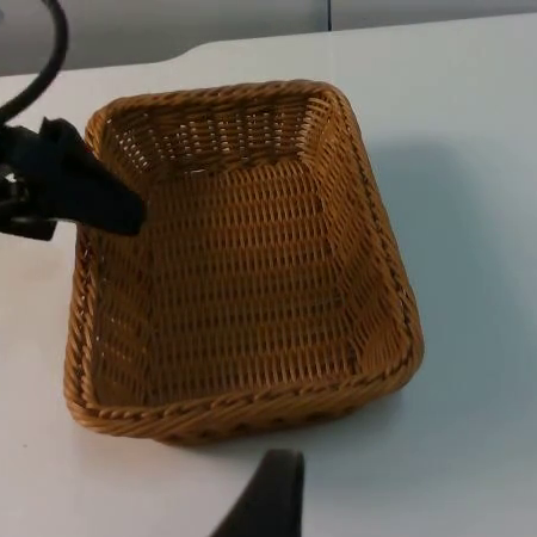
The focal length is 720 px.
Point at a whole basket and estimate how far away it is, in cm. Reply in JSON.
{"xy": [239, 264], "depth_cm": 53.1}
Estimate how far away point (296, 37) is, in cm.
74.3
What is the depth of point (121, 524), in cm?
41.0
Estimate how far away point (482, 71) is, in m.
0.693
